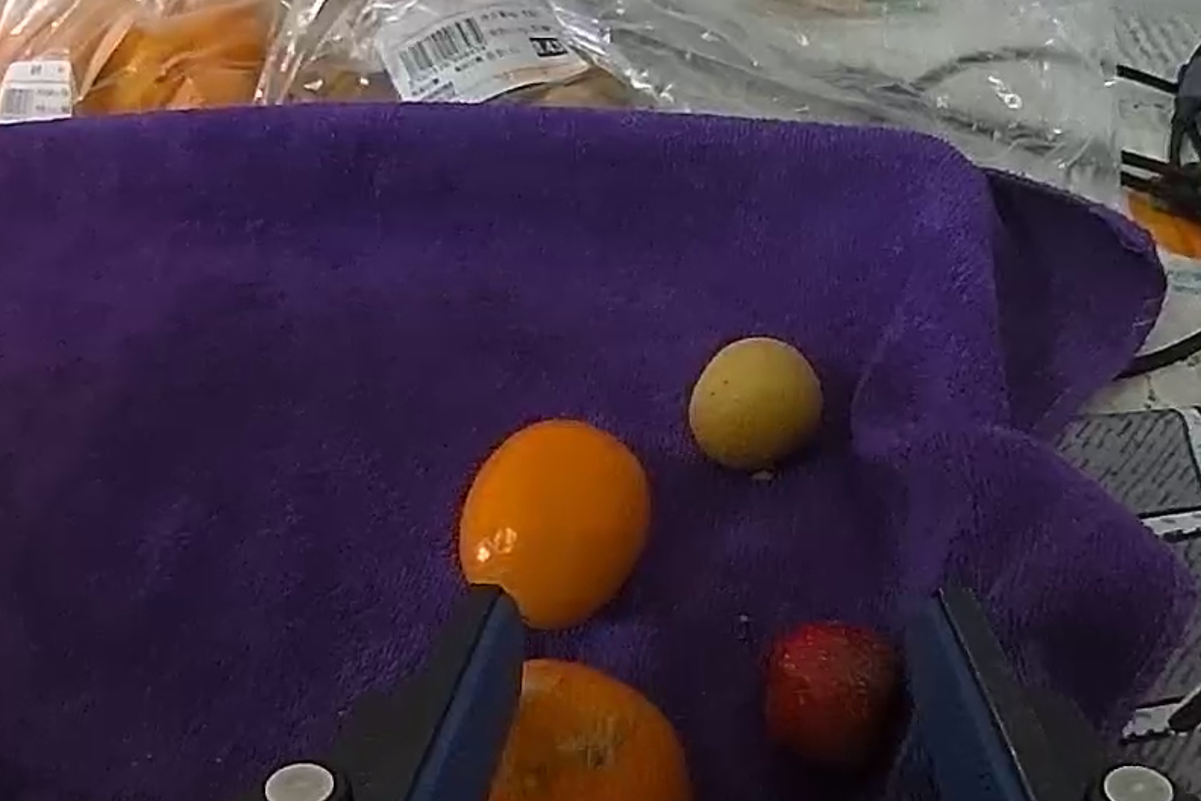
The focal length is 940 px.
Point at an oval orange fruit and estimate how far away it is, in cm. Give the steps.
Location: (555, 498)
Edges: (479, 467), (632, 574)
Apparent size = √((632 − 479)² + (574 − 467)²) = 187 px
True size ≈ 3.1 cm
Distance from the camera = focal length × true size / apparent size = 940 × 3.1 / 187 = 15.6 cm
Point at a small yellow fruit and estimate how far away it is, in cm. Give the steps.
Location: (755, 402)
Edges: (704, 455), (803, 357)
Apparent size = √((803 − 704)² + (455 − 357)²) = 139 px
True size ≈ 2.6 cm
Distance from the camera = focal length × true size / apparent size = 940 × 2.6 / 139 = 17.6 cm
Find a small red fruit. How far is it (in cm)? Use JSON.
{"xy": [834, 691], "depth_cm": 13.6}
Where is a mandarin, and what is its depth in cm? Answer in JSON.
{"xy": [572, 794], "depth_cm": 11.6}
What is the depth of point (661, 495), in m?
0.179
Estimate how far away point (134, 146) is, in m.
0.224
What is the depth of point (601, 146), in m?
0.210
